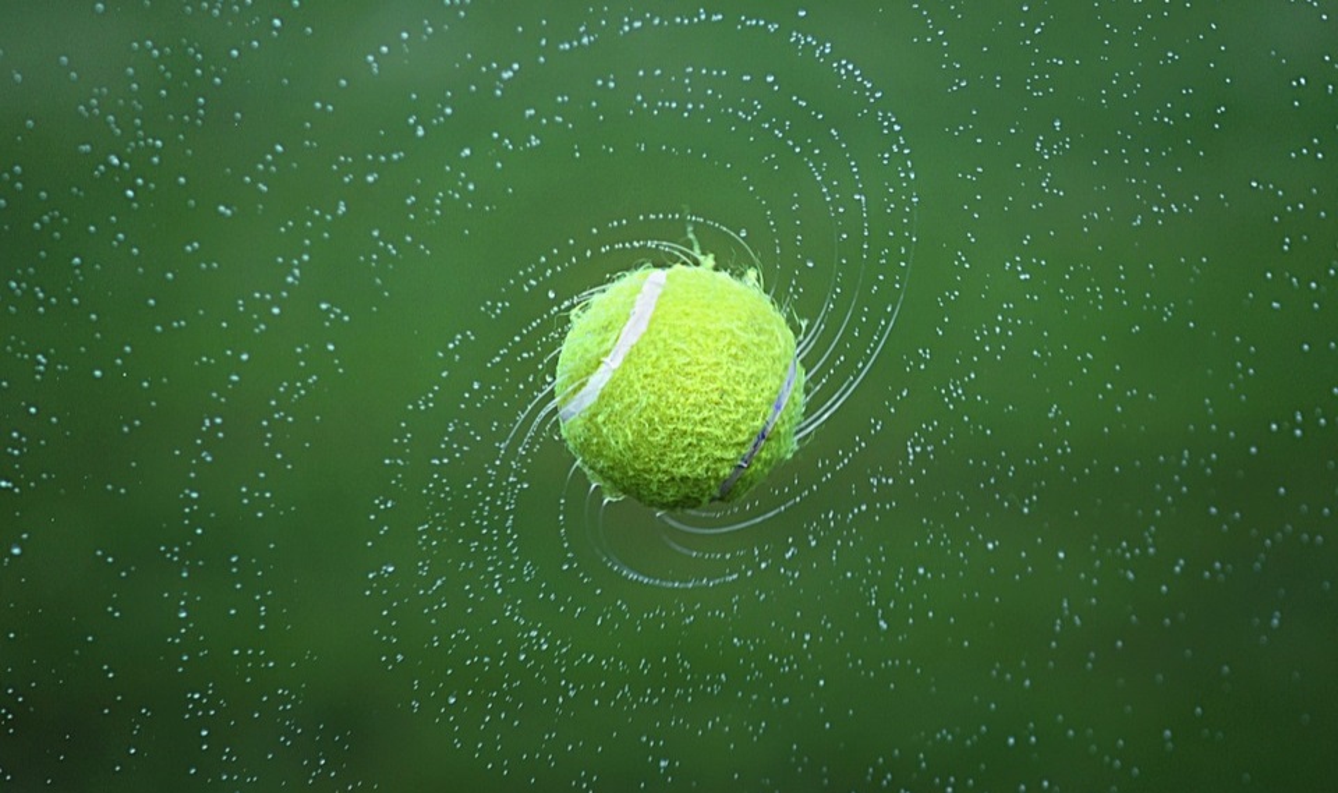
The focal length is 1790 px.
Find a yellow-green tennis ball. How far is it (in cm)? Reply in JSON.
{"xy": [680, 386], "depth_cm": 47.9}
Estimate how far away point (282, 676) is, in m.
0.564
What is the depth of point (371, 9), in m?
0.532
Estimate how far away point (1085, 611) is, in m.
0.631
